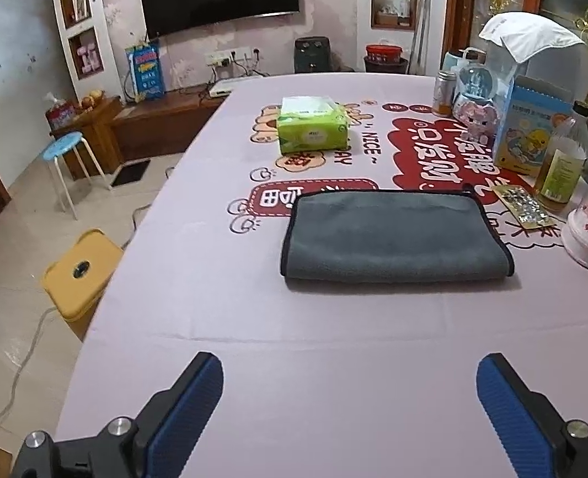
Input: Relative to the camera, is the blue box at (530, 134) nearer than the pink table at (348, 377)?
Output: nope
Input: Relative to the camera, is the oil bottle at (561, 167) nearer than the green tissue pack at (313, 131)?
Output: yep
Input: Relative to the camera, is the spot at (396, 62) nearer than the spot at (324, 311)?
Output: nope
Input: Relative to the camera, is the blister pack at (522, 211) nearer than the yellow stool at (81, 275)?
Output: yep
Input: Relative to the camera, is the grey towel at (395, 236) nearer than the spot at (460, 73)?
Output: yep
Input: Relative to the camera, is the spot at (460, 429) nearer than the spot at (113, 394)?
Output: yep
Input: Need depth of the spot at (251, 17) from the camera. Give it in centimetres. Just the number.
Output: 192.5
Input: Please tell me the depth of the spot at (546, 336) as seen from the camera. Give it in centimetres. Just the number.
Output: 31.7
